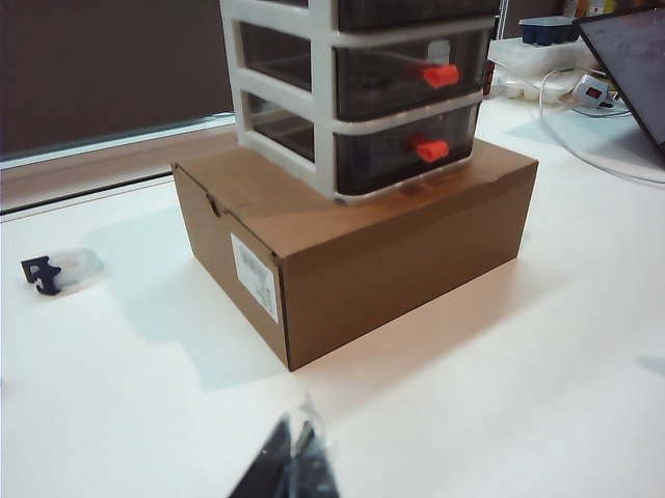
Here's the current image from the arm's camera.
Query: Which one is deeper in the image, point x=291, y=392 or point x=20, y=273?
(1) point x=20, y=273 (2) point x=291, y=392
Result: 1
Query: Which one is deeper in the image, point x=536, y=71 or point x=67, y=53?
(1) point x=536, y=71 (2) point x=67, y=53
Result: 1
Query: Which one is deeper in the image, point x=272, y=438 or point x=467, y=209?
(1) point x=272, y=438 (2) point x=467, y=209
Result: 2
